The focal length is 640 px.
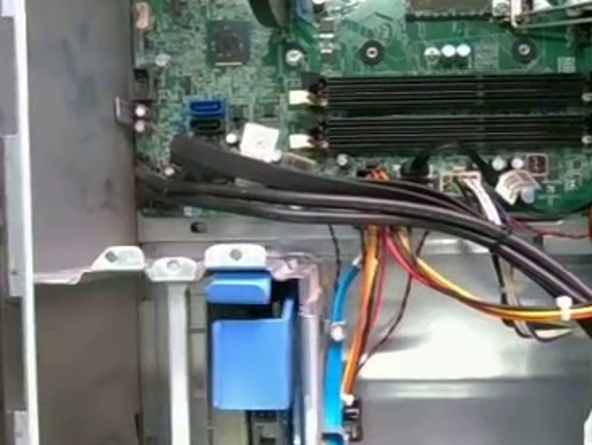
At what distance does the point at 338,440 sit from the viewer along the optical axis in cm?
25.1

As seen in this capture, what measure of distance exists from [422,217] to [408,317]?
9.7 cm

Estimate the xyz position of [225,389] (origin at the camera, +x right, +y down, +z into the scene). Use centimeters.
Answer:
(-2.0, 4.8, 18.4)

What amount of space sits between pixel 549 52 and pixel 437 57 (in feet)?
0.181

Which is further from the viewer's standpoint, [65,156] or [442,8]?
[442,8]

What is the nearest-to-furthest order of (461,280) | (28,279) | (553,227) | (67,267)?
(28,279) → (67,267) → (553,227) → (461,280)

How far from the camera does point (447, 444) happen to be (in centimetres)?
33.3

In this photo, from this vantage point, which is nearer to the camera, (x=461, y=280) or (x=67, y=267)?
(x=67, y=267)

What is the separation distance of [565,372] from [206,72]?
0.245m

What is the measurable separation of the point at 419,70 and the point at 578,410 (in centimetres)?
19.7

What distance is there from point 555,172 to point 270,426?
20.4 centimetres

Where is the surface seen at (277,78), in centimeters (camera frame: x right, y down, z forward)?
(-0.9, -7.2, 32.7)

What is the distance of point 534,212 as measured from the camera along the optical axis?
0.313 meters

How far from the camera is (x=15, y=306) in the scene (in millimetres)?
181

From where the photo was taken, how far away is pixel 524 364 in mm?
331

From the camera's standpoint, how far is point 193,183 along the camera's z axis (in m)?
0.269

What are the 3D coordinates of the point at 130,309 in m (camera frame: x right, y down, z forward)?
(-0.085, 0.045, 0.332)

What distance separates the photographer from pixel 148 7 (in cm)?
32.9

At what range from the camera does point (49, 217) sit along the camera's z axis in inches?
9.72

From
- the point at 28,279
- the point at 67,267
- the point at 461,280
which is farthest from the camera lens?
the point at 461,280

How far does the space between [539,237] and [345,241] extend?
0.328 feet

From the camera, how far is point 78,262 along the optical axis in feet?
0.880
